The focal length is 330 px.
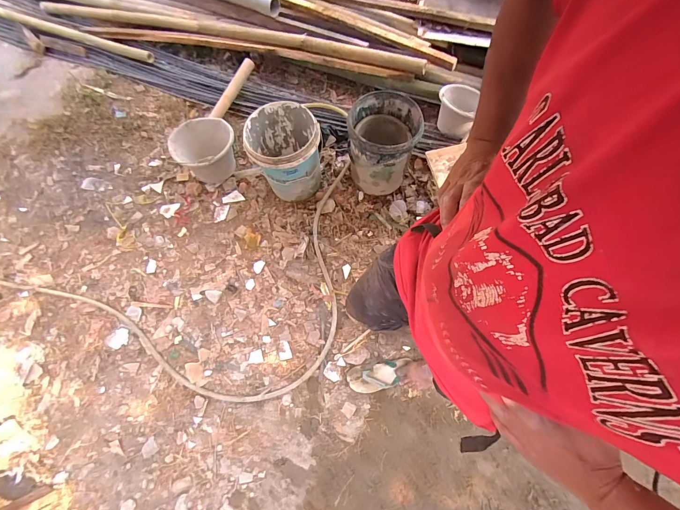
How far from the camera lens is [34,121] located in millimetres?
1762

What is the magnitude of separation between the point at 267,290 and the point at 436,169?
0.85 meters

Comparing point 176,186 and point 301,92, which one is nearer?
point 176,186

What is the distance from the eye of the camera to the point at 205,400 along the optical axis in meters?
1.29

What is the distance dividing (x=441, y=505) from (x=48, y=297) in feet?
5.75

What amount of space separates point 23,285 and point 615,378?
2.01 meters

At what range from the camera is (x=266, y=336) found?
1376 mm

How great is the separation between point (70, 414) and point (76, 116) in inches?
57.52

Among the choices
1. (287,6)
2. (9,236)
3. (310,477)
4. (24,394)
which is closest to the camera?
(310,477)

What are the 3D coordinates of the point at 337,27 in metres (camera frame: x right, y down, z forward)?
(-0.010, -1.173, 1.681)

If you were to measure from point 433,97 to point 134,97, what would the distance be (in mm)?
1614

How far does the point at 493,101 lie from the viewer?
472mm

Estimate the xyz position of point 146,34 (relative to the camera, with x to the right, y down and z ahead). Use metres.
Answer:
(-1.095, -1.247, 1.873)

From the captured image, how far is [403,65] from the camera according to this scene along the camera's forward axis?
1649mm

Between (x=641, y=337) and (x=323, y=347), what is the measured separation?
1.23 meters

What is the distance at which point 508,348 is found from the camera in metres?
0.31

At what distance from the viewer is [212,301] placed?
143.2cm

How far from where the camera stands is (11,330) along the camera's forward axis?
1407 mm

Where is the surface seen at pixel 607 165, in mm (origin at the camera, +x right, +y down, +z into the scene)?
(154, -52, 185)

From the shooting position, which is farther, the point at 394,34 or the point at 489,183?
the point at 394,34

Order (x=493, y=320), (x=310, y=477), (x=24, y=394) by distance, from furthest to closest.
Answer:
1. (x=24, y=394)
2. (x=310, y=477)
3. (x=493, y=320)

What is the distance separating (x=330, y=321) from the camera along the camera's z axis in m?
1.38

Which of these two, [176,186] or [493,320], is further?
[176,186]
